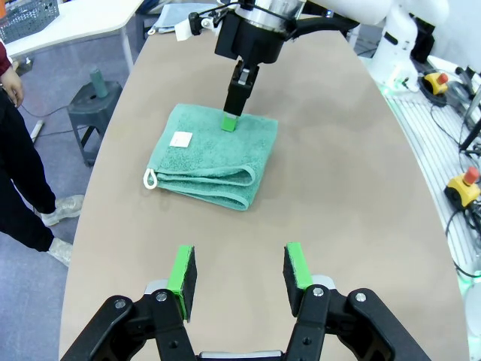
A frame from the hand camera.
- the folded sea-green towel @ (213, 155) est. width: 0.18 m
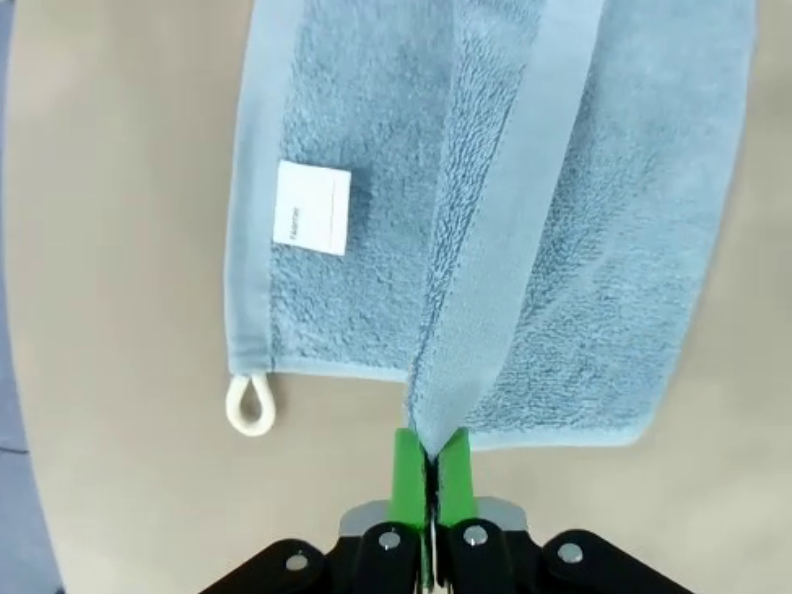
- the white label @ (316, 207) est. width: 0.03 m
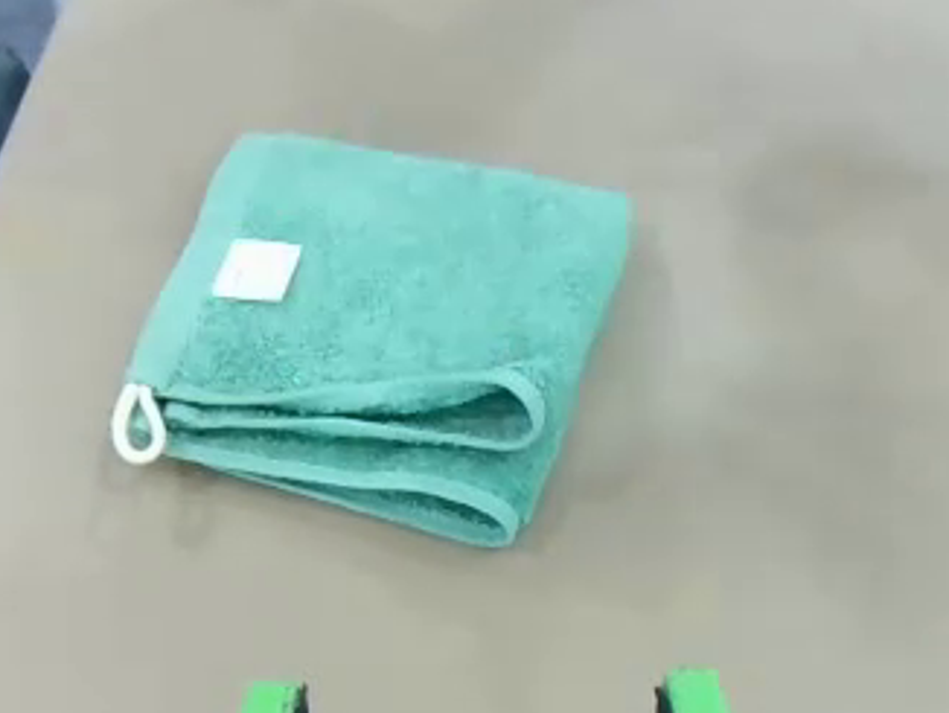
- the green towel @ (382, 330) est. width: 0.18 m
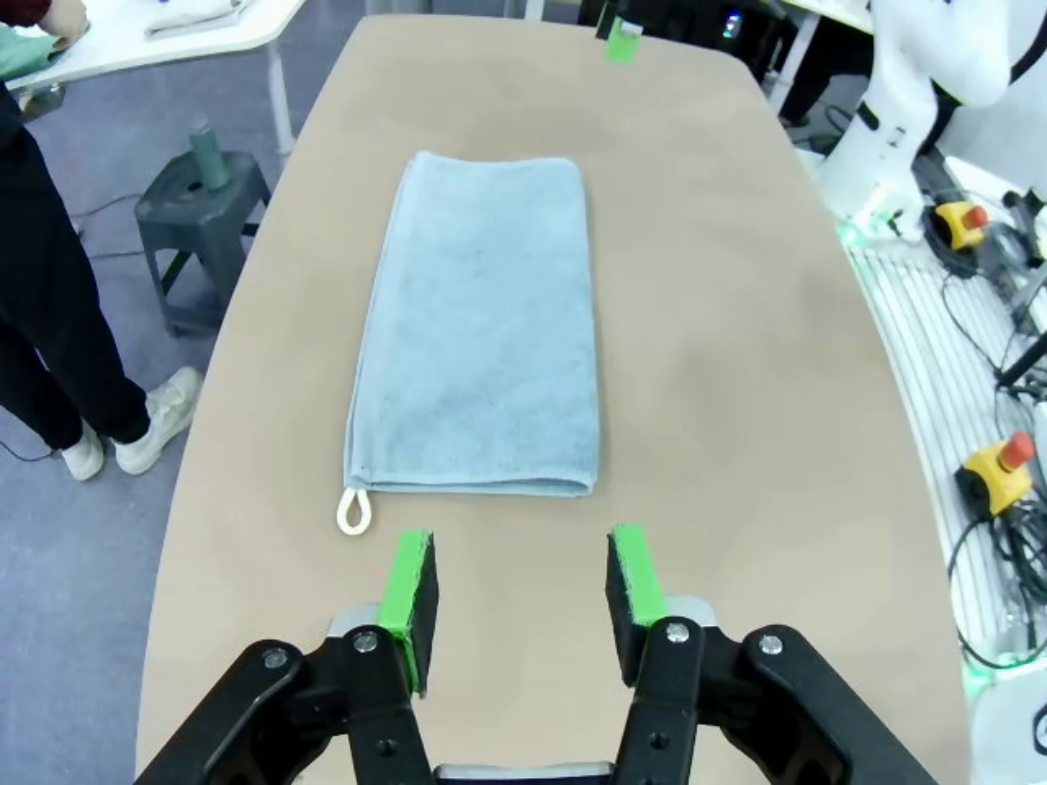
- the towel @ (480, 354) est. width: 0.18 m
